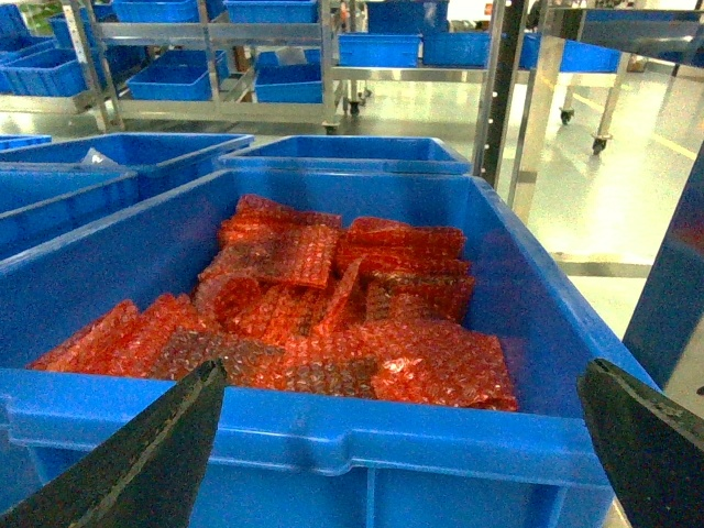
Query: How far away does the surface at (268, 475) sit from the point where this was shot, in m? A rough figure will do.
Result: Around 0.16 m.
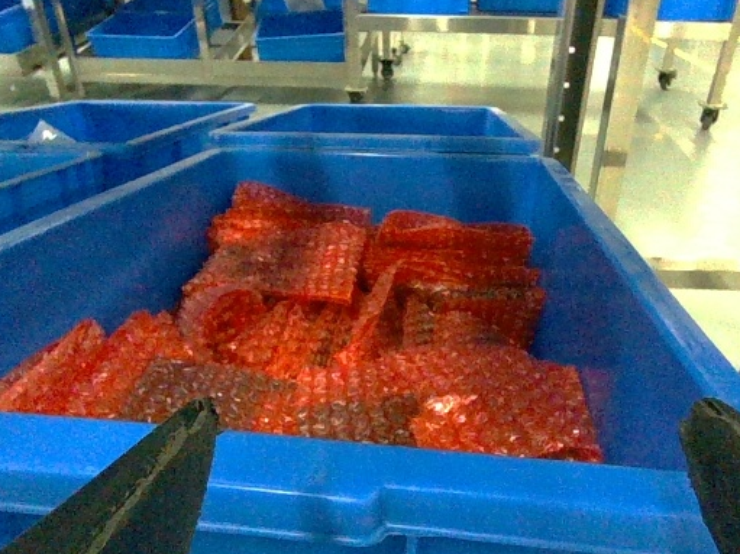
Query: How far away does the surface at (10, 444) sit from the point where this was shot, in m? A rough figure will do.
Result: Around 0.16 m.
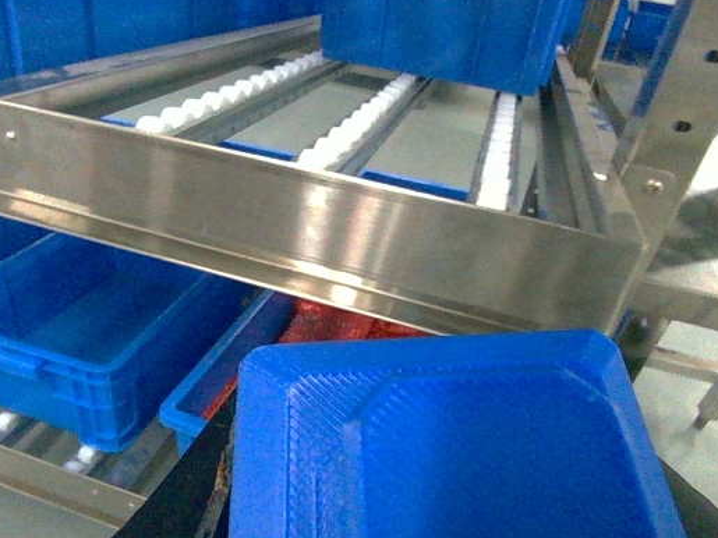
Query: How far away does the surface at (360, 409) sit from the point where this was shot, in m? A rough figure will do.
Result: Around 0.06 m.
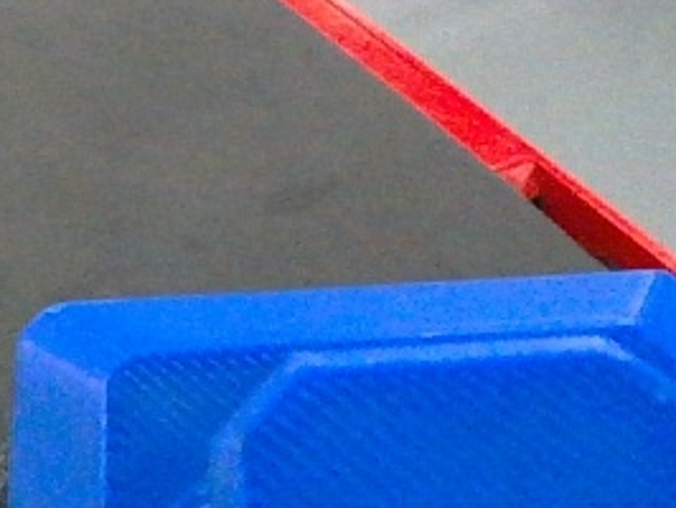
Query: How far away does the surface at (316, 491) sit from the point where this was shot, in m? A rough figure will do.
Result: Around 0.06 m.
